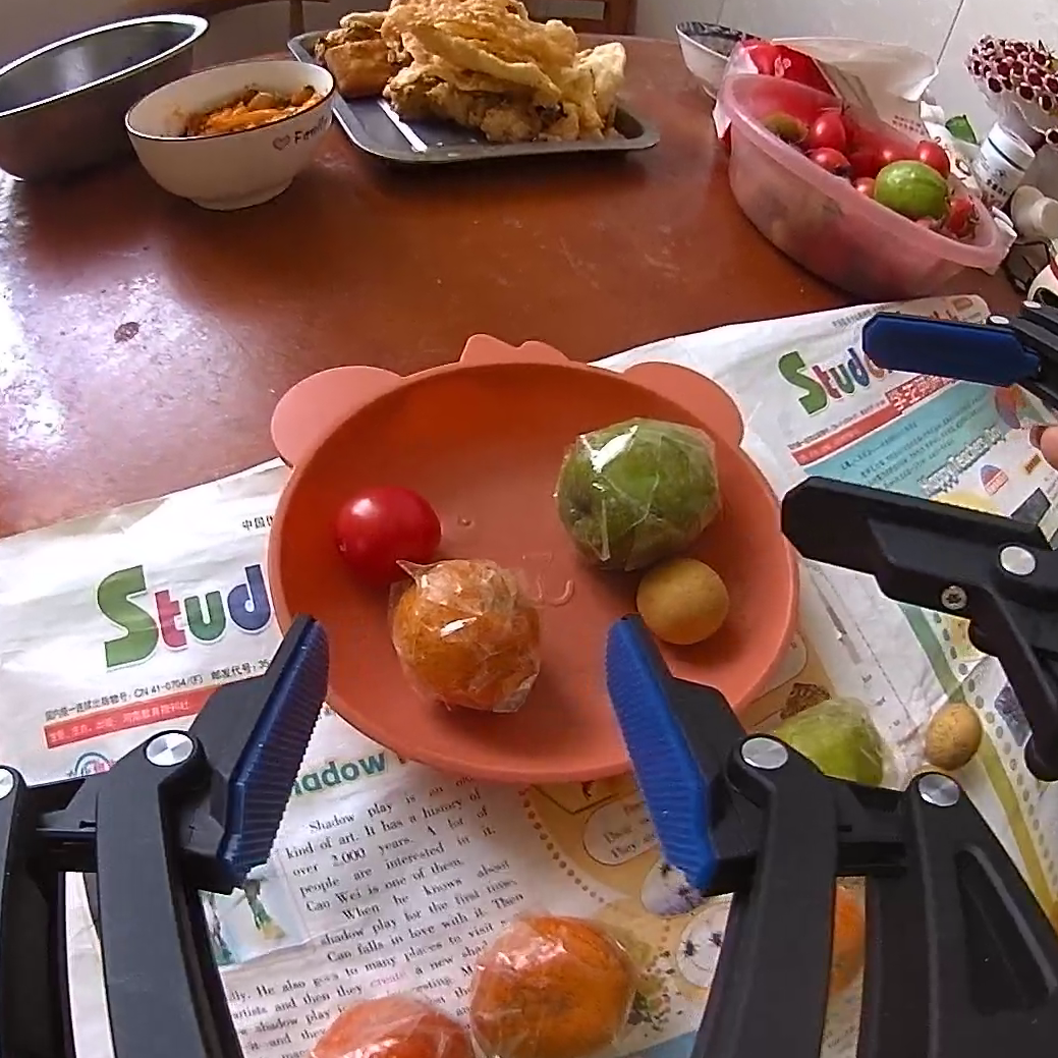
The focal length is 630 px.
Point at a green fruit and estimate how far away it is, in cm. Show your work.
Location: (636, 489)
Edges: (626, 421), (649, 565)
Apparent size = √((649 − 626)² + (565 − 421)²) = 146 px
True size ≈ 4.2 cm
Depth = focal length × true size ÷ apparent size = 630 × 4.2 ÷ 146 = 18.1 cm
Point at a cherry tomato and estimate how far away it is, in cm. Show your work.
Location: (388, 525)
Edges: (342, 559), (430, 505)
Apparent size = √((430 − 342)² + (559 − 505)²) = 103 px
True size ≈ 2.9 cm
Depth = focal length × true size ÷ apparent size = 630 × 2.9 ÷ 103 = 17.7 cm
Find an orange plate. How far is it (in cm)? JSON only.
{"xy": [478, 434], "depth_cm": 21.2}
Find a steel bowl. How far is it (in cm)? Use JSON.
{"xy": [48, 112], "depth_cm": 25.6}
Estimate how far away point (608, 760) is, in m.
0.143
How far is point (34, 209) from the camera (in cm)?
30.3
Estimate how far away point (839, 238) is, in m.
0.283
